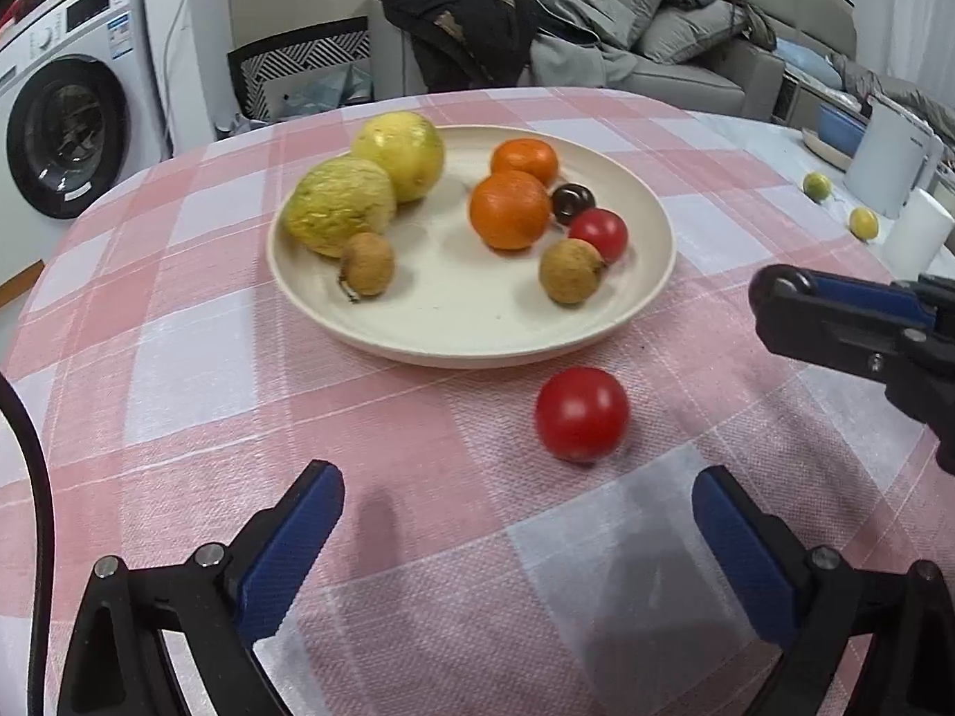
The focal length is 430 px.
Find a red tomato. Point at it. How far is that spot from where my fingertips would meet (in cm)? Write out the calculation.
Where the fingertips would meet: at (516, 454), depth ≈ 13.1 cm
Red tomato: at (583, 410), depth ≈ 12.6 cm
Forward = object depth − fingertip depth = 12.6 − 13.1 = -0.5 cm
Right of the fingertips ≈ 2.0 cm
Down from the fingertips ≈ -1.5 cm
Total distance = √(forward² + right² + down²) = √((-0.5)² + 2.0² + (-1.5)²) = 2.5 cm
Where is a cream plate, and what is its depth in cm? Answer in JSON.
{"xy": [459, 304], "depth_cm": 18.3}
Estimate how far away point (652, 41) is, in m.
1.11
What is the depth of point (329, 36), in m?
1.15
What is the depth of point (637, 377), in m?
0.17
